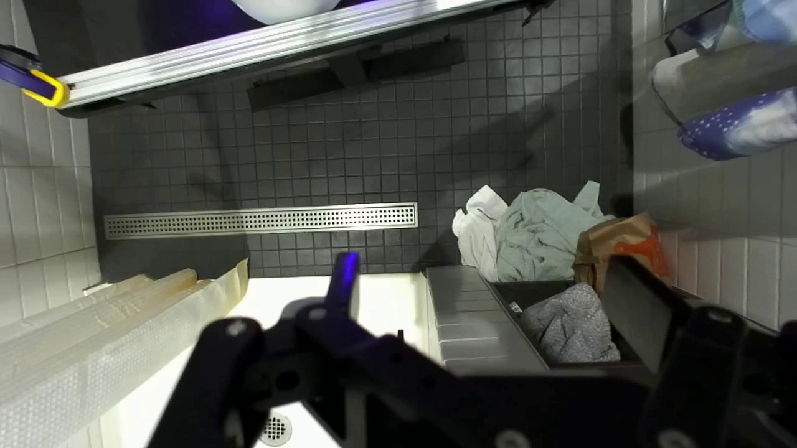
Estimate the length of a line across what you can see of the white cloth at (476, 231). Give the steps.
Real size ≈ 12.1 cm
Opposite edges: (452, 228), (494, 234)
Size in pixels = √((494 − 452)² + (234 − 228)²) = 42 px
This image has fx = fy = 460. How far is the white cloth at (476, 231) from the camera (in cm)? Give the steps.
Depth = focal length × real size / size in pixels = 460 × 12.1 / 42 = 132.5 cm
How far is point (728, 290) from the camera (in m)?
0.93
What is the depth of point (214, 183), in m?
1.37
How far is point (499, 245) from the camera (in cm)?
129.3
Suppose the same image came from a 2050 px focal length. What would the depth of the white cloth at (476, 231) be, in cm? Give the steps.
Depth = focal length × real size / size in pixels = 2050 × 12.1 / 42 = 590.6 cm
